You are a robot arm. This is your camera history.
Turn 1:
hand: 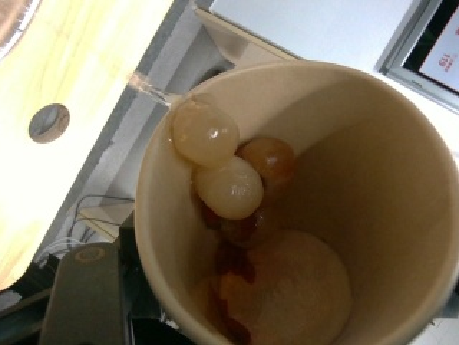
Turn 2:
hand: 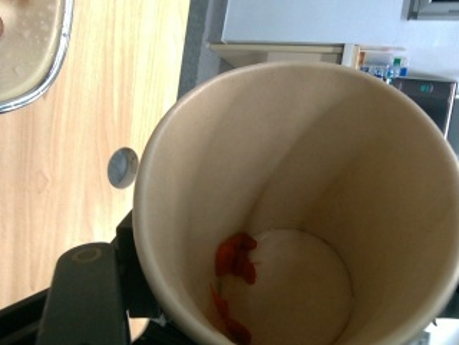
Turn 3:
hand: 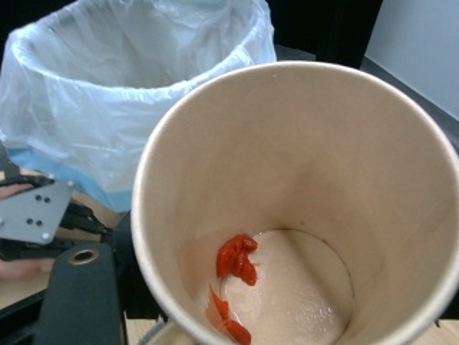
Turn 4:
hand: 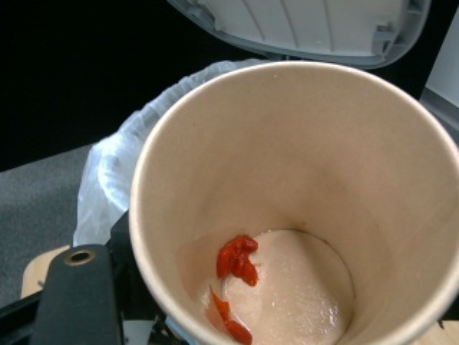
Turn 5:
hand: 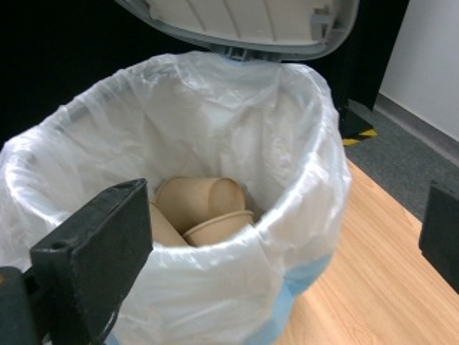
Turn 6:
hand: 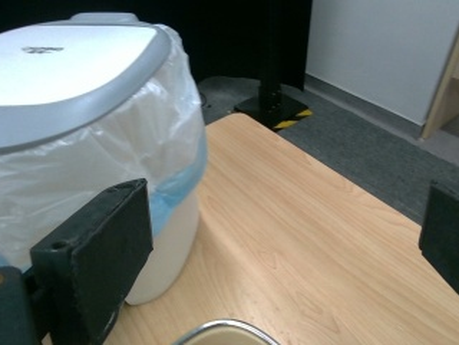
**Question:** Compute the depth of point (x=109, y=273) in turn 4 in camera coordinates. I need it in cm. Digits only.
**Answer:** 6

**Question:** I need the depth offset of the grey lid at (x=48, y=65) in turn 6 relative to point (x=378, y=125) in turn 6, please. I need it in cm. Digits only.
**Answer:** -126

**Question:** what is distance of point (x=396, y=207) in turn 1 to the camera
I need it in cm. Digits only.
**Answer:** 9

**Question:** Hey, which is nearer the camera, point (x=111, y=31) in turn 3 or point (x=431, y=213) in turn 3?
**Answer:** point (x=431, y=213) in turn 3

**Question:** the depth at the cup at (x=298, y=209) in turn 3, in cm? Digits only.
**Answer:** 16

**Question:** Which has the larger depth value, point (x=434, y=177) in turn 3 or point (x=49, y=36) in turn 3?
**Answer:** point (x=49, y=36) in turn 3

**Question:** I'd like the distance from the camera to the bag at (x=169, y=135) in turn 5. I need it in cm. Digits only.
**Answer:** 33

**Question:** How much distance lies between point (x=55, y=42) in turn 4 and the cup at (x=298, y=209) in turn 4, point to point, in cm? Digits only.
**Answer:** 122

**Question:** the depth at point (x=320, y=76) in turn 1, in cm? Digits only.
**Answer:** 9

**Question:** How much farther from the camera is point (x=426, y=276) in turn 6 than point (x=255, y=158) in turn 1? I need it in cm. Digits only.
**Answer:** 23

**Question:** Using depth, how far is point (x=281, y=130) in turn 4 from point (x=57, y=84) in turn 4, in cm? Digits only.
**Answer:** 130

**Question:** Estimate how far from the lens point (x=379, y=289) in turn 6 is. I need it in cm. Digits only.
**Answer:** 34

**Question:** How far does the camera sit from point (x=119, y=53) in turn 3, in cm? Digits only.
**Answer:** 38

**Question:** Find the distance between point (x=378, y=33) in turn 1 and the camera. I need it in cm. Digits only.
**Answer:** 129

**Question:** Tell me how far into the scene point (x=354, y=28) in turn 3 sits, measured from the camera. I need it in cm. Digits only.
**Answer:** 135

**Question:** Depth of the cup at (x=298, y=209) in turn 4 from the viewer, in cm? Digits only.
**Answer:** 16

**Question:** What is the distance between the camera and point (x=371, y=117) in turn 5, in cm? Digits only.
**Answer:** 163

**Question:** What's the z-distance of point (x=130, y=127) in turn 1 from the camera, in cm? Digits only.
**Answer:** 157

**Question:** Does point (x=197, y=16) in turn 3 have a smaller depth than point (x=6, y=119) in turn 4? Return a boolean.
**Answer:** True

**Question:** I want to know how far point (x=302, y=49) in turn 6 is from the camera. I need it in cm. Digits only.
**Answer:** 140

